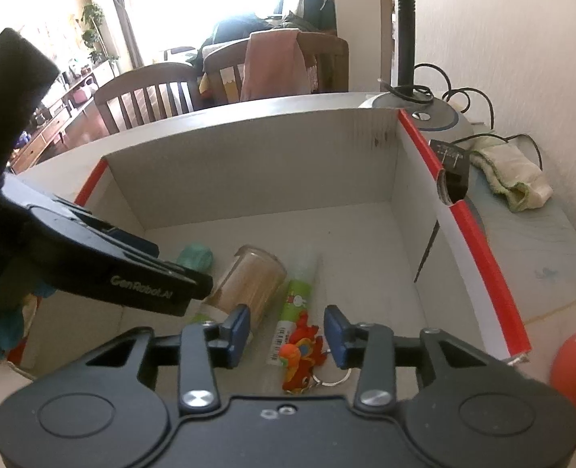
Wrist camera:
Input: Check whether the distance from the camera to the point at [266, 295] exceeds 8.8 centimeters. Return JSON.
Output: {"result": true}
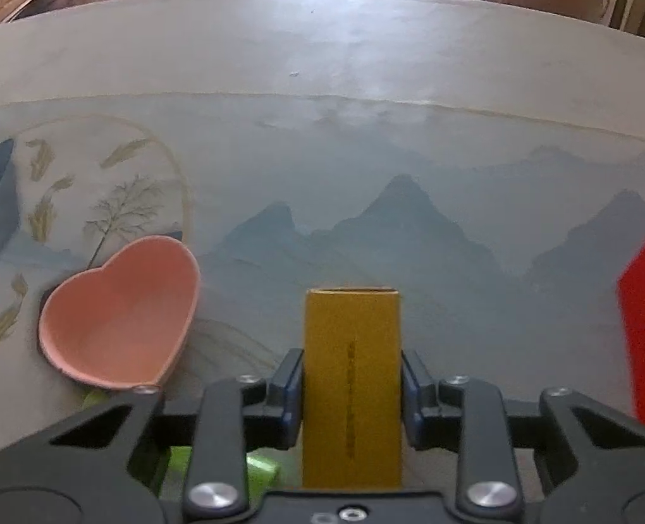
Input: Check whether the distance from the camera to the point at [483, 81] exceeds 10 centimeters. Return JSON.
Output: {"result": true}
